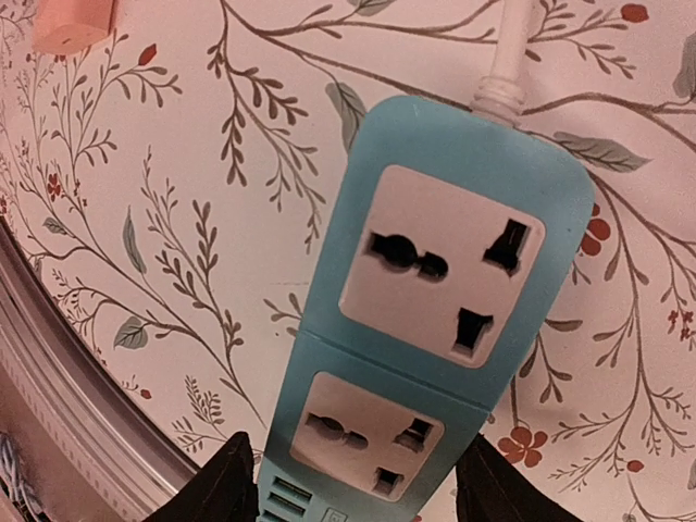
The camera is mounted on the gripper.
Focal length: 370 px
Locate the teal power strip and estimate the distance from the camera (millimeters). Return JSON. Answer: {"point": [435, 305], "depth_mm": 70}
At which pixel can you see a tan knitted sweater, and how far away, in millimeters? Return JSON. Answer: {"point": null, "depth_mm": null}
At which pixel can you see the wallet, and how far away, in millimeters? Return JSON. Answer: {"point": null, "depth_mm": null}
